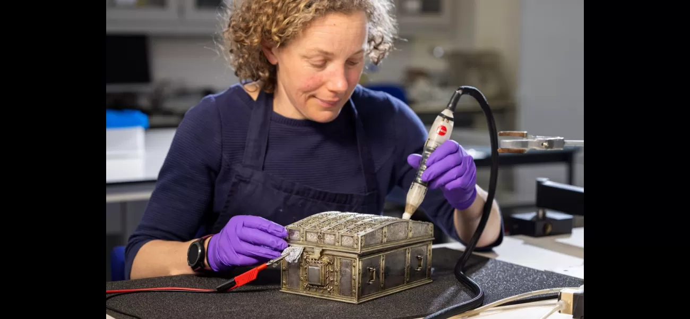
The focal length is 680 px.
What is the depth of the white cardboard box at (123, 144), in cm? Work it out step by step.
Endpoints: (106, 143), (145, 143)
Actual span ≈ 16.1 cm
Apparent span = 145 - 106 = 39 px
Distance = focal length × actual span / apparent span = 680 × 16.1 / 39 = 280.7 cm
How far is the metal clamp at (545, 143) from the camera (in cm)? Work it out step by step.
Endpoints: (498, 141), (583, 141)
Actual span ≈ 14.1 cm
Apparent span = 583 - 498 = 85 px
Distance = focal length × actual span / apparent span = 680 × 14.1 / 85 = 112.8 cm
